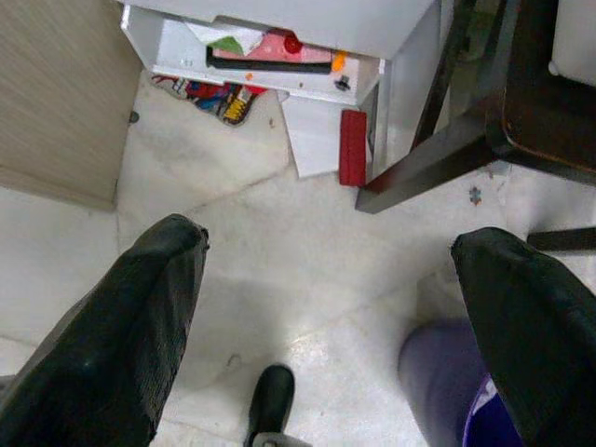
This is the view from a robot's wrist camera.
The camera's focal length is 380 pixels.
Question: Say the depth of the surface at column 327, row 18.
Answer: 49.2 cm

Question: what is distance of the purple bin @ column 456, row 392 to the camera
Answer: 45.7 cm

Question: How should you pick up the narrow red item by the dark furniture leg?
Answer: Grip it across its narrow width.

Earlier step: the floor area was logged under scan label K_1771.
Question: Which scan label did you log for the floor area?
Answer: K_1771

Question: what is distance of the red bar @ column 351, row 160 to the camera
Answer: 69.5 cm

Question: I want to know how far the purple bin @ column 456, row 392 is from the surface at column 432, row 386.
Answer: 7.7 cm

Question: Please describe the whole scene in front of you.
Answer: I'm looking down at a pale, marble-like floor between my two dark gripper fingers. At the top is an open white drawer with small colourful items in it, with a narrow red object and a white sheet-like piece nearby. Dark furniture stands on the right above a purple container, and the tip of a black shoe shows at the bottom.

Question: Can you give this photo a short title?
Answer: Cluttered Floor Beside an Open Drawer

